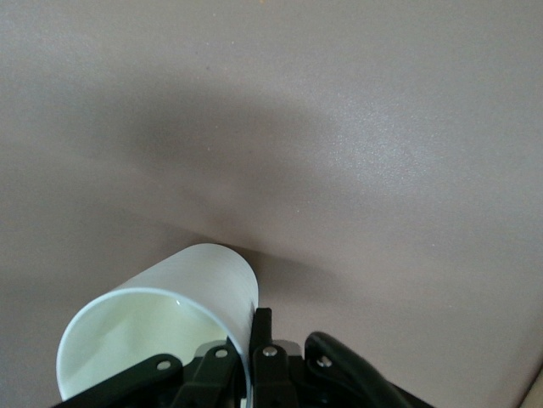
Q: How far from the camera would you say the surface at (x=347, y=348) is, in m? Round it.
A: 0.13 metres
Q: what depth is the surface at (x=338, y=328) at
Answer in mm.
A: 201 millimetres
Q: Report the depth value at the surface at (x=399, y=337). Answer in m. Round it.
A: 0.20 metres
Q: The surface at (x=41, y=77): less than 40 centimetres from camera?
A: Yes
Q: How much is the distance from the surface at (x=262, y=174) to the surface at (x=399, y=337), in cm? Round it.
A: 13 centimetres
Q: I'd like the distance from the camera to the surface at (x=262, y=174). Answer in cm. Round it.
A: 18 centimetres
